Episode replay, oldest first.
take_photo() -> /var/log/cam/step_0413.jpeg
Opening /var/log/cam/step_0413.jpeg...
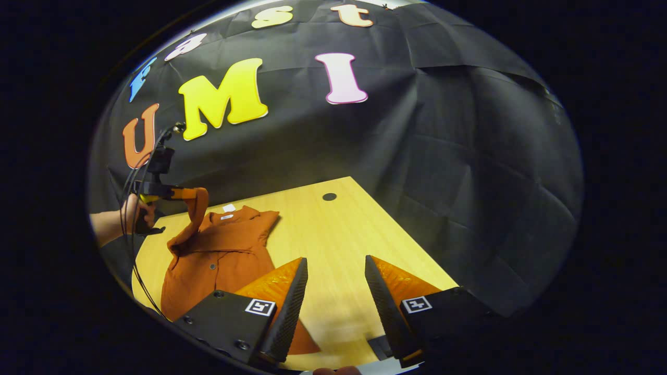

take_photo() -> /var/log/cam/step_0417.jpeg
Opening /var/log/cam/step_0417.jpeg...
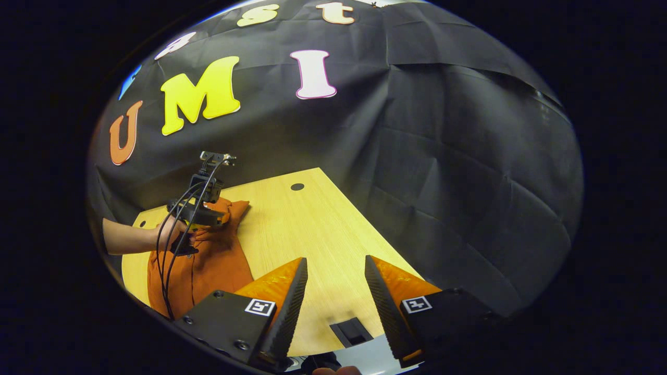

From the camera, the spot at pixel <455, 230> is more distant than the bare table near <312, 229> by 10.4 centimeters.
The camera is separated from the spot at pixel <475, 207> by 43.3 centimeters.
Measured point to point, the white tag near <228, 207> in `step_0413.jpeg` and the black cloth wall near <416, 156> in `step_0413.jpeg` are 90.4 centimeters apart.
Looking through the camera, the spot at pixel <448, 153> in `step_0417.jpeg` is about 50.1 centimeters away.
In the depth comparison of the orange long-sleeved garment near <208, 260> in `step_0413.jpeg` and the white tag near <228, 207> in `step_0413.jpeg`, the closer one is the orange long-sleeved garment.
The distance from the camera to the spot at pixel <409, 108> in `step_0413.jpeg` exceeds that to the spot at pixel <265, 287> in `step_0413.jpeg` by 54.0 centimeters.
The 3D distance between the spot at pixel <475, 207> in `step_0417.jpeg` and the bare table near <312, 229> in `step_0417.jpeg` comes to 55.9 centimeters.
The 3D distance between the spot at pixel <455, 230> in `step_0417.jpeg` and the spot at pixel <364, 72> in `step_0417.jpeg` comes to 87.0 centimeters.
